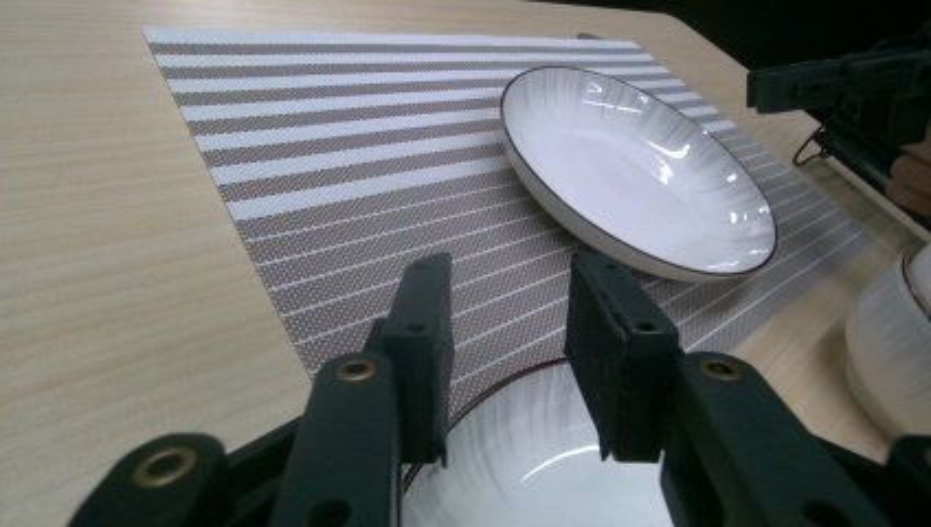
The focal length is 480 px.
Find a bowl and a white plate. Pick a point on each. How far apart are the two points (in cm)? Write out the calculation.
Bowl: at (622, 167), depth ≈ 31.9 cm
White plate: at (528, 477), depth ≈ 15.2 cm
Gap across the image ≈ 15.7 cm
Depth gap = 31.9 − 15.2 = 16.7 cm
Total distance = √(gap across the image² + depth gap²) = √(15.7² + 16.7²) = 22.9 cm
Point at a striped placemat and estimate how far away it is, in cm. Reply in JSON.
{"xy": [343, 124], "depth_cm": 26.2}
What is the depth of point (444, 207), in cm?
24.6
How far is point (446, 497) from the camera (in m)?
0.129
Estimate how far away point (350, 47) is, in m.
0.316
